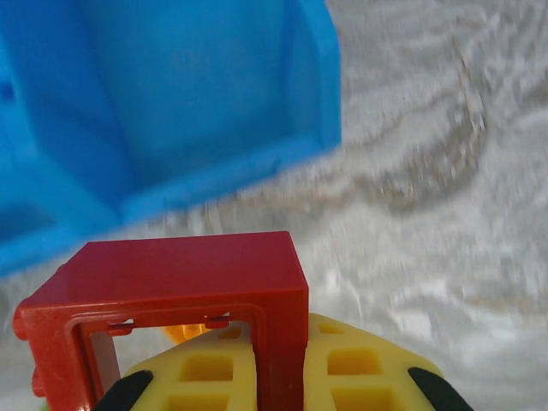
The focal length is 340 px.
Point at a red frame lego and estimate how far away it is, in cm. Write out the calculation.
Position in the image: (164, 282)
Edge pixels: (14, 321), (306, 321)
Size in the image = 306 - 14 = 292 px
Real size ≈ 6.0 cm
Distance from the camera = focal length * real size / size in the image = 340 * 6.0 / 292 = 7.0 cm
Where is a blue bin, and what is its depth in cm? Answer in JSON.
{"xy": [145, 109], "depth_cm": 25.6}
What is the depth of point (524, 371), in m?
0.253
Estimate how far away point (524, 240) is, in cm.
25.9
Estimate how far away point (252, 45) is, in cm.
25.9
